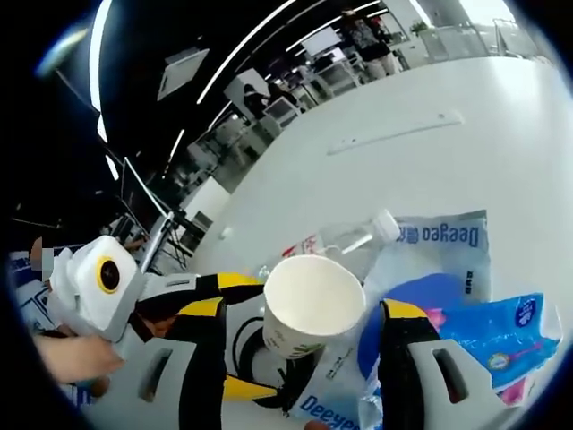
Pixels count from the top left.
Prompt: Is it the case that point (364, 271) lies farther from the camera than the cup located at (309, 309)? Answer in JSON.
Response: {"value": true}

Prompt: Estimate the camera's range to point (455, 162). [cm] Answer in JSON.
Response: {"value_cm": 17}

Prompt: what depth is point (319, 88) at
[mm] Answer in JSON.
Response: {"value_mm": 2902}

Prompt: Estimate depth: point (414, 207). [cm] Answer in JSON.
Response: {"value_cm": 19}

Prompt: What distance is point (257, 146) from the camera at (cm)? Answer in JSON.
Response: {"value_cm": 420}

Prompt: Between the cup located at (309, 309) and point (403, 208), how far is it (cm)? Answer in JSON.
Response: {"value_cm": 16}

